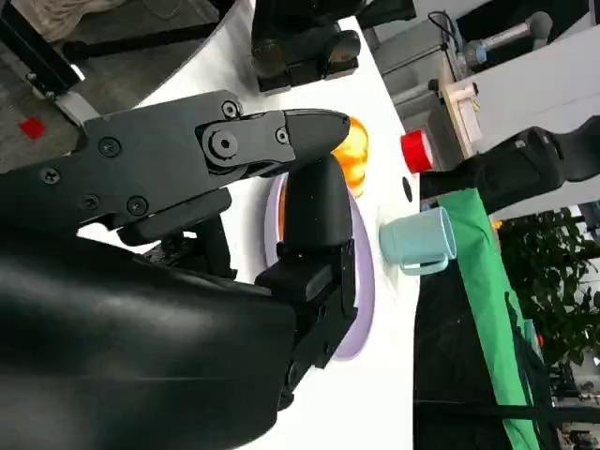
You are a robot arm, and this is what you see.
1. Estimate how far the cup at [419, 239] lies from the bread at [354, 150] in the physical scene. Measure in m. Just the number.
0.174
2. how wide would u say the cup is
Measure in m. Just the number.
0.114
